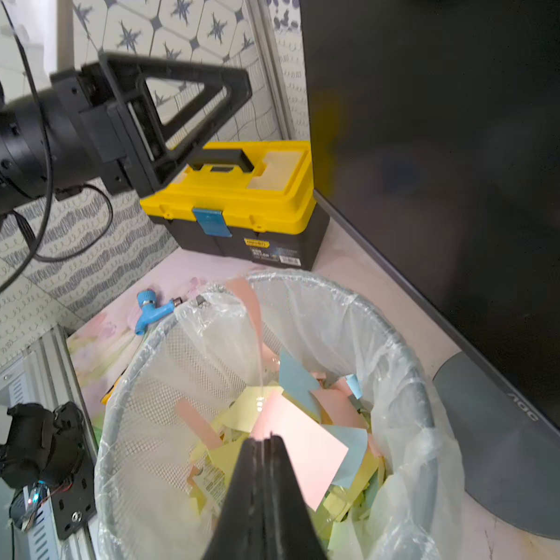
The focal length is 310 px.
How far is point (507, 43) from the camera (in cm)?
15.0
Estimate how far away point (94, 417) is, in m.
0.566
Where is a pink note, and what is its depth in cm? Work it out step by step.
Pixel: (190, 415)
Endpoints: (177, 401), (217, 447)
Span in pixels = √((217 − 177)² + (447 − 401)²) = 61 px
True span ≈ 5.8 cm
Distance = focal length × true span ÷ span in pixels = 310 × 5.8 ÷ 61 = 29.5 cm
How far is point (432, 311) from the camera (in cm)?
30.2
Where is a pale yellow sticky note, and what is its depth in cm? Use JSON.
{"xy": [240, 416], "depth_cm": 34.1}
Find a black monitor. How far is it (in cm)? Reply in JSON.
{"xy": [510, 125], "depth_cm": 16.4}
